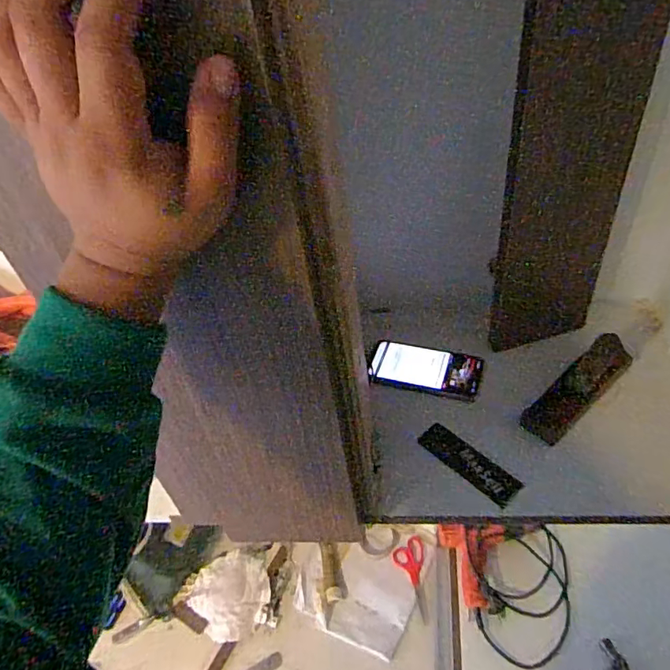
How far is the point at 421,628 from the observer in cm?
104.6

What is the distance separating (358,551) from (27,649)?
96.3cm

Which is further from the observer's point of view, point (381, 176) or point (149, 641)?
point (149, 641)

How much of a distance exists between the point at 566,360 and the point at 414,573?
27.05 inches

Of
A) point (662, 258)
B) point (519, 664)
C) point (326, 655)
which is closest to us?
point (662, 258)

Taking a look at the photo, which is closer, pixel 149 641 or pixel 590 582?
pixel 590 582

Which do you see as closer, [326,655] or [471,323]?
[471,323]

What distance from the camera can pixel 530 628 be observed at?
0.986 m

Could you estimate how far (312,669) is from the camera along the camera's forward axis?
103.7 cm

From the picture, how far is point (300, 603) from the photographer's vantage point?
110.9 centimetres

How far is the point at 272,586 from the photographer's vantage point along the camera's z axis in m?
1.132

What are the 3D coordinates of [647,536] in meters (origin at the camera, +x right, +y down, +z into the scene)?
(0.606, 0.390, 0.961)

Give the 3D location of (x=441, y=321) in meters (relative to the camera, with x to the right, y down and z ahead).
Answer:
(0.164, -0.021, 0.760)

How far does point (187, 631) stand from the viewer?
1115 mm

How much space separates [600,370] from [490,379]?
14.6cm

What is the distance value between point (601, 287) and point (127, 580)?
3.671 ft

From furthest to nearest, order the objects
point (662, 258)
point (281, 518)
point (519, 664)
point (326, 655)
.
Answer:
point (281, 518)
point (326, 655)
point (519, 664)
point (662, 258)

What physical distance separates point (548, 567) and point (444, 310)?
0.658 meters

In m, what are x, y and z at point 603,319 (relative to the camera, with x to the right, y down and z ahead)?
(0.425, -0.025, 0.778)

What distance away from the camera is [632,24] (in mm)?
478

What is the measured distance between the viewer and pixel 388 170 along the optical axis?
2.310ft

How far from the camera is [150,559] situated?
44.54 inches

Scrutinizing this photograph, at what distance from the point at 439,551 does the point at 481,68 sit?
3.161 ft
